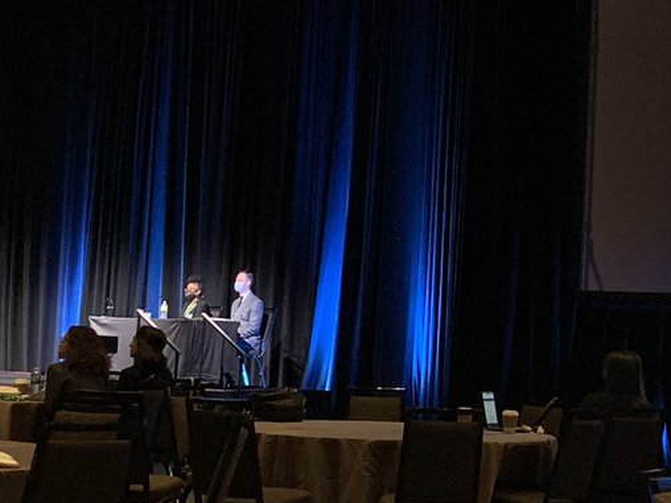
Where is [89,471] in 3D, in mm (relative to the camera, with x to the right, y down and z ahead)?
(-727, 653, 4798)

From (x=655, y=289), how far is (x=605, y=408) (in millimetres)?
3706

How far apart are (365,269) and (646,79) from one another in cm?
322

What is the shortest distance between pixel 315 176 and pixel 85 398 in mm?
7846

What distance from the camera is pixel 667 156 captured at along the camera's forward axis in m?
11.4

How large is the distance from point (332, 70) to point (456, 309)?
9.02 ft

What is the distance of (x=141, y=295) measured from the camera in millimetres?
15678

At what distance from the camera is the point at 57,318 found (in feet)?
53.7

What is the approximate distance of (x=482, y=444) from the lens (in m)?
6.83

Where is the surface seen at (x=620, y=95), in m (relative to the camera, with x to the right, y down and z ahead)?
(2.19, -1.20, 11.75)

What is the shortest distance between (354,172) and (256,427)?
652 centimetres

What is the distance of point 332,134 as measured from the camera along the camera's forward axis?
14121 millimetres

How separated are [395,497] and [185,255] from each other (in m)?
8.85

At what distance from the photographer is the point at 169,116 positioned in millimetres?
15644

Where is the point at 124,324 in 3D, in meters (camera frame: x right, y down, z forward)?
(-1.82, 0.62, 13.90)

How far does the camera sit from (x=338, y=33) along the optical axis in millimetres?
14191

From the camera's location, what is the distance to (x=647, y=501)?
343 centimetres

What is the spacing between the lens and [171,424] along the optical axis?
28.0 ft
